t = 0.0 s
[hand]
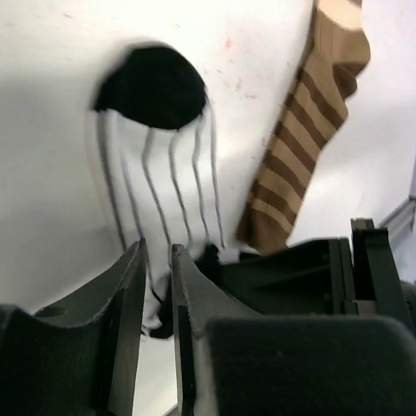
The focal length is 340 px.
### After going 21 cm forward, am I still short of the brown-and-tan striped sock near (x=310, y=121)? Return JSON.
{"result": false}

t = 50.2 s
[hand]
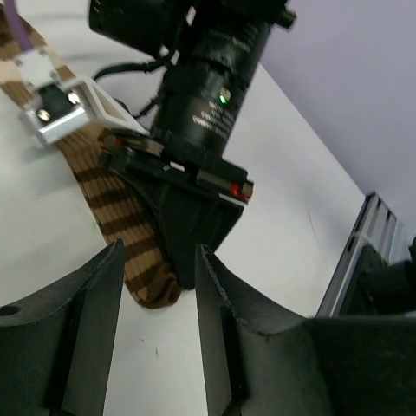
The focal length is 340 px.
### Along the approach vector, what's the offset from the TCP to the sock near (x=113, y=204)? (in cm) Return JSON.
{"result_cm": 10.1}

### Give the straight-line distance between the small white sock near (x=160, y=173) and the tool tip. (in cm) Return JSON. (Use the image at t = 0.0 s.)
{"result_cm": 5.9}

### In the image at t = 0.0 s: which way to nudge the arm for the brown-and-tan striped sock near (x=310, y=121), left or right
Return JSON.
{"result": "right"}

